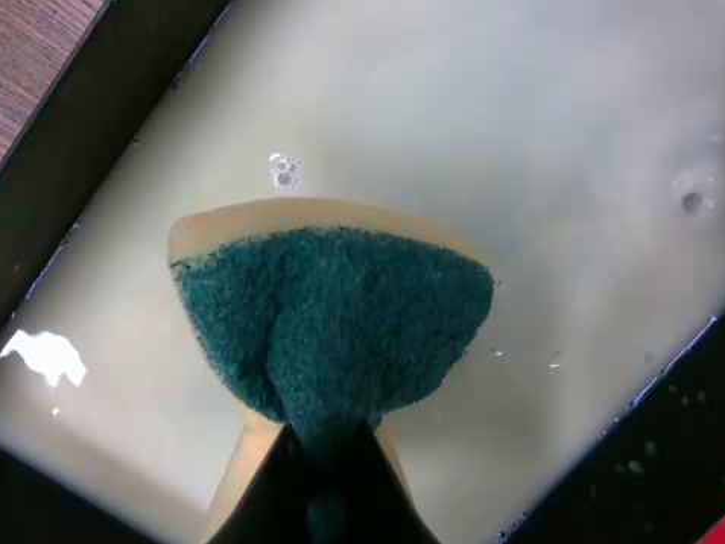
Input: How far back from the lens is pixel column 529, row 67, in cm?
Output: 14.0 centimeters
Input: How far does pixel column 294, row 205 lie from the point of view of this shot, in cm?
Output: 14.1 centimeters
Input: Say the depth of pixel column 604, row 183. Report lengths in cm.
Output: 15.0 centimeters
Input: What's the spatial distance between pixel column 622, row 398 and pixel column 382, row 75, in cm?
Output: 12.7 centimeters
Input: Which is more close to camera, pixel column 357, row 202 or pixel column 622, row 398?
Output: pixel column 357, row 202
